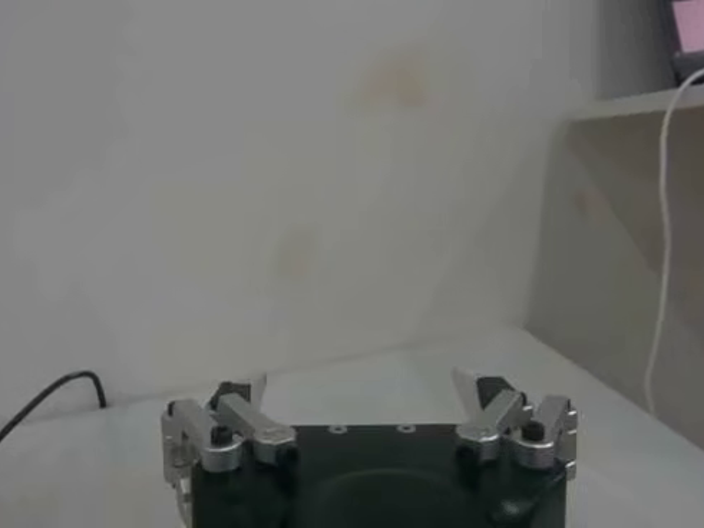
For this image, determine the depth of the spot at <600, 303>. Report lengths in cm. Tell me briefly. The camera is separated from the spot at <600, 303> by 64.2 centimetres.
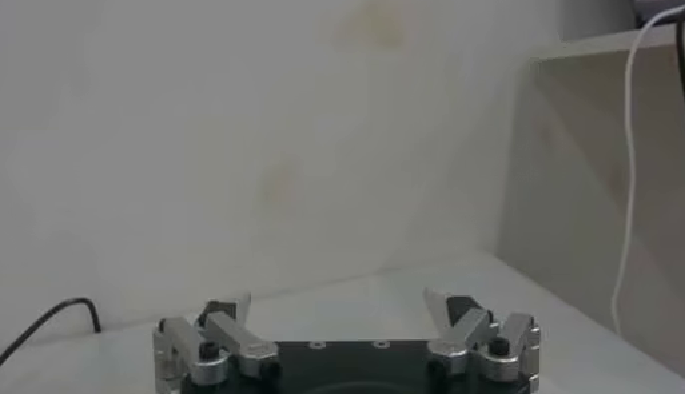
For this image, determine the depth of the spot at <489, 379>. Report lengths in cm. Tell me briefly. The camera is separated from the spot at <489, 379> by 14.6 centimetres.
